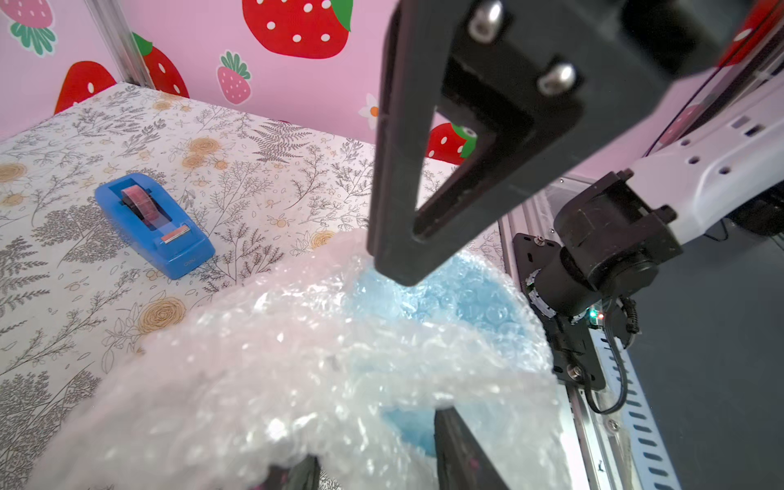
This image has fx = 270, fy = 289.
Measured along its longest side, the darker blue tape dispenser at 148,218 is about 125 mm.
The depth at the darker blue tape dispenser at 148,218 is 285 mm.
